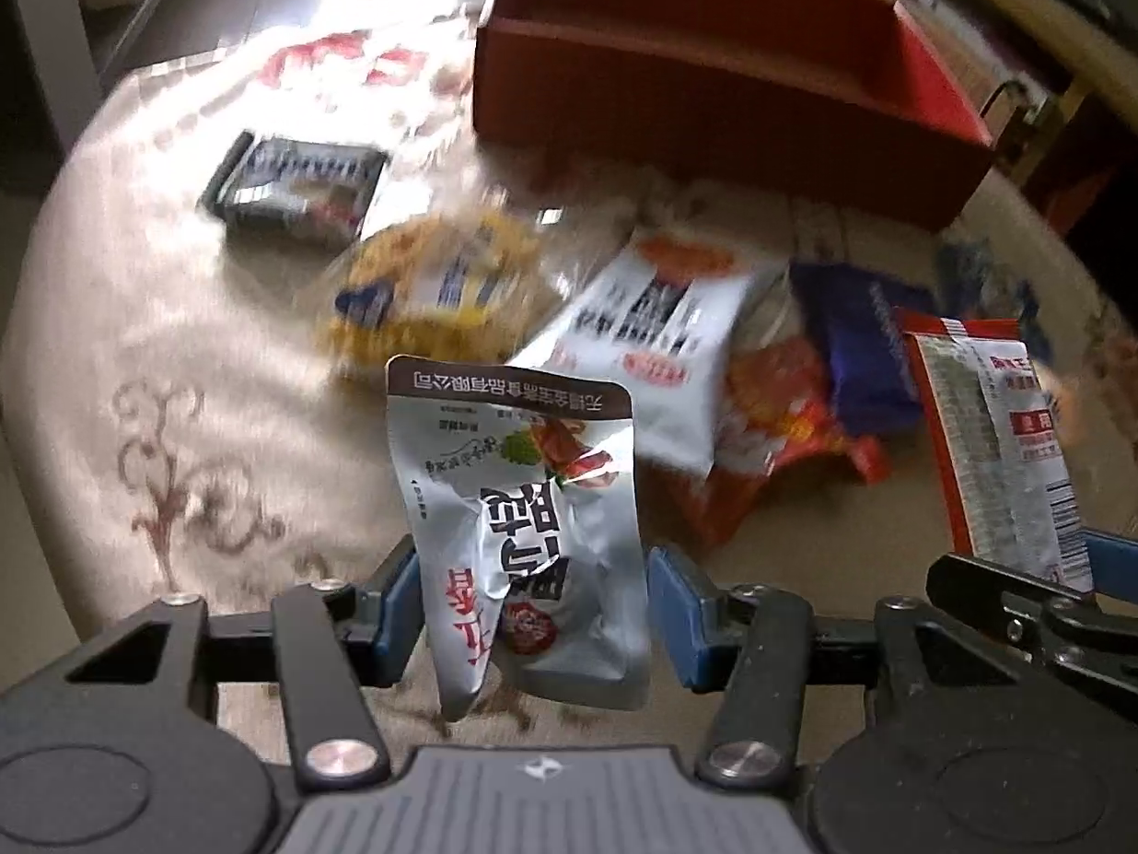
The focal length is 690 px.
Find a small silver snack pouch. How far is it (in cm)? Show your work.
Position in the image: (522, 493)
Opposite edges: (505, 367), (532, 693)
Size in pixels = √((532 - 505)² + (693 - 367)²) = 327 px
Real size ≈ 6.9 cm
Distance = focal length · real size / size in pixels = 690 · 6.9 / 327 = 14.6 cm
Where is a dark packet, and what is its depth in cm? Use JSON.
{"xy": [297, 185], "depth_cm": 26.8}
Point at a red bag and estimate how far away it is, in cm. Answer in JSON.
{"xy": [776, 437], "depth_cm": 23.1}
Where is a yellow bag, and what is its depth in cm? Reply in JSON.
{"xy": [435, 290], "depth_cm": 22.8}
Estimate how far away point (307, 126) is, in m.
0.31
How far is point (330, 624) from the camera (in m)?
0.09
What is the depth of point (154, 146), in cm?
29.6
